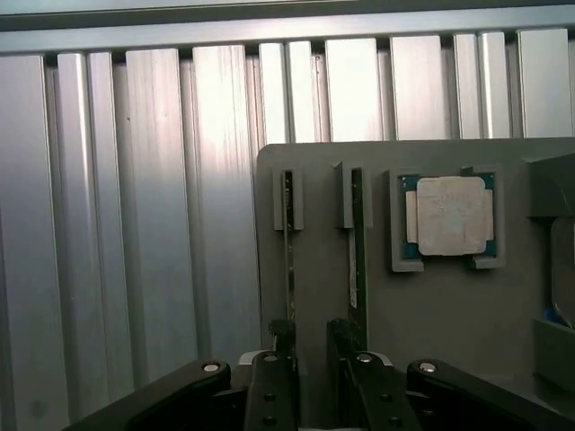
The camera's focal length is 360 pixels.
Question: Range to the square silver processor at (454, 204)? In metres, please. A rough figure will do.
Answer: 0.19

Question: Is the breadth of the square silver processor at (454, 204) smaller than 0.1 m?
Answer: Yes.

